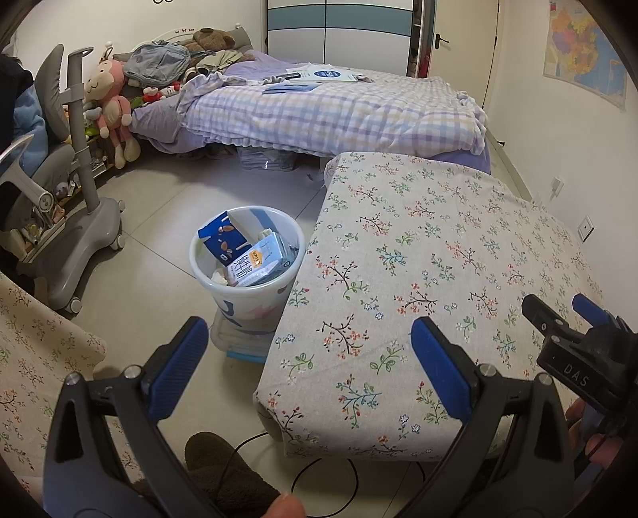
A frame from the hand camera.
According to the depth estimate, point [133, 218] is 89 cm from the camera.
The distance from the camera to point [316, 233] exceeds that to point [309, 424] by 19 cm.
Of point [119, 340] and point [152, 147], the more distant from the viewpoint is point [152, 147].
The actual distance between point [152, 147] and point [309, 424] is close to 173 cm.
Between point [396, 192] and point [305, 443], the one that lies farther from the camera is point [396, 192].
